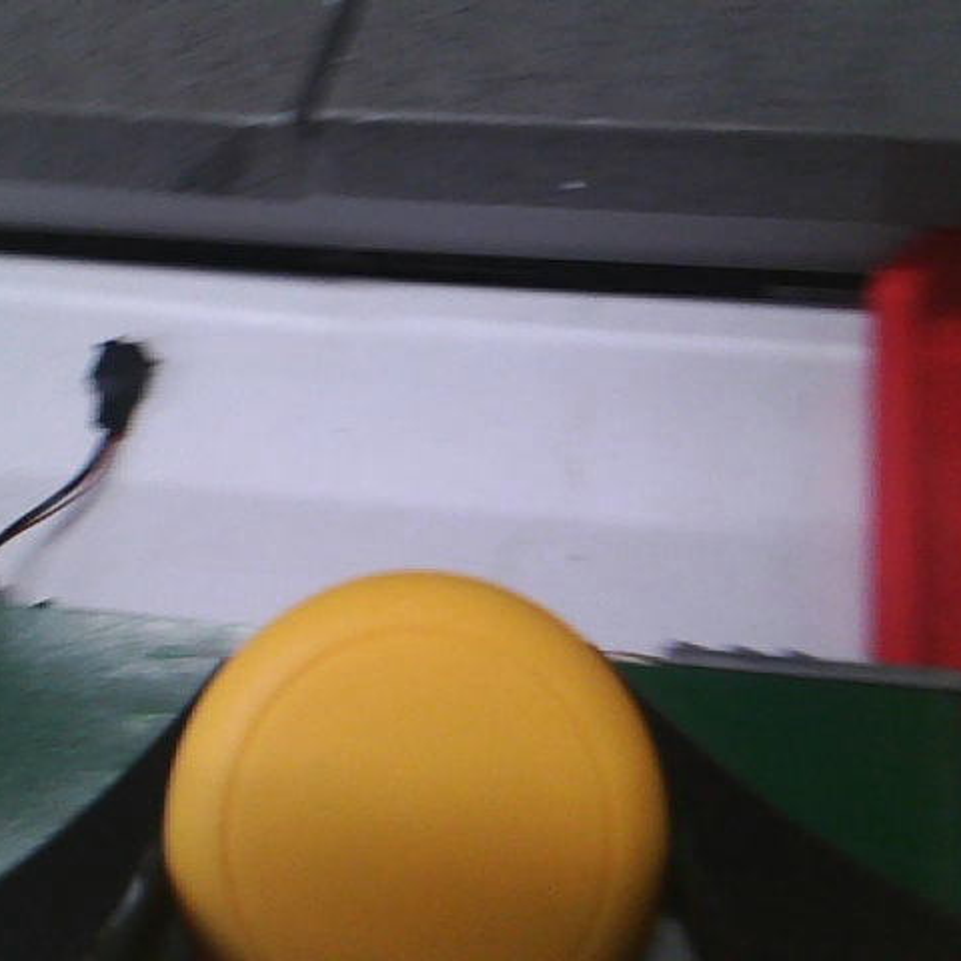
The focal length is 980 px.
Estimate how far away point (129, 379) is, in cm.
40.1
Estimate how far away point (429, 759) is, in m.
0.078
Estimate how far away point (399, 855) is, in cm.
7.5
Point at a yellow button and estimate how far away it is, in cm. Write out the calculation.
Pixel: (415, 775)
Edges: (175, 766), (657, 766)
Apparent size = 657 − 175 = 482 px
Physical size ≈ 4.1 cm
Depth = focal length × physical size ÷ apparent size = 980 × 4.1 ÷ 482 = 8.3 cm
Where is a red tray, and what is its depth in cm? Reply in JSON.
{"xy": [957, 305], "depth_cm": 36.4}
